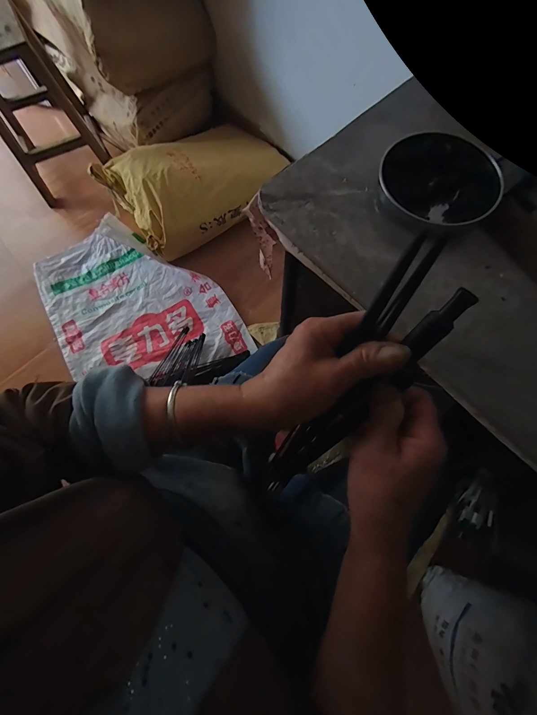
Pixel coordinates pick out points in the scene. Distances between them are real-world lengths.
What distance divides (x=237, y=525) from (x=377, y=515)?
0.639 feet

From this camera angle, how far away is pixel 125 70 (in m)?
1.108

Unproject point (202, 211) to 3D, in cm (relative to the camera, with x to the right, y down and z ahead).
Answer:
(-25.1, -55.1, 117.1)

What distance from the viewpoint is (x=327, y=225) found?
1.264ft

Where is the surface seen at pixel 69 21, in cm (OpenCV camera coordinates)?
(-75.6, -127.8, 117.5)

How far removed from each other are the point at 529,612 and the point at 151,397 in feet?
3.252

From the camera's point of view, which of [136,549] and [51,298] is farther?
[51,298]

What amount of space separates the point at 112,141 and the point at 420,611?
226.8cm

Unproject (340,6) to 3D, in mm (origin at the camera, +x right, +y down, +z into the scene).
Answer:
(291, -1416, 1249)

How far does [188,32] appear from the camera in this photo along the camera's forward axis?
1.133m

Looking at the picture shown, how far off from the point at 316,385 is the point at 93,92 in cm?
185.9

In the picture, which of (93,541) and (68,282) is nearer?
(93,541)

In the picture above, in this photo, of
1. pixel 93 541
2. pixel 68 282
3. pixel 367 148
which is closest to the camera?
pixel 93 541

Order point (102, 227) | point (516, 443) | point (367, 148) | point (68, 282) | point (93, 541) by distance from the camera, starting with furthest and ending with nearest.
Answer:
point (68, 282) → point (102, 227) → point (367, 148) → point (516, 443) → point (93, 541)

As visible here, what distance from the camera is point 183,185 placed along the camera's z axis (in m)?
1.141

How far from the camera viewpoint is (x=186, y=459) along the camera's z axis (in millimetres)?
419

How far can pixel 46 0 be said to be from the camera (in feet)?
3.902

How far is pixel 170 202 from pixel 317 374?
45.28 inches

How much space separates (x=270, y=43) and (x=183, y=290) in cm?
110.6

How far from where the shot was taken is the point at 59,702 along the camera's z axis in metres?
0.127

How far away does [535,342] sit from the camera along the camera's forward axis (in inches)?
13.35

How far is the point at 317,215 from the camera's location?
391mm

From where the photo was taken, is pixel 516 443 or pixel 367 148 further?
pixel 367 148
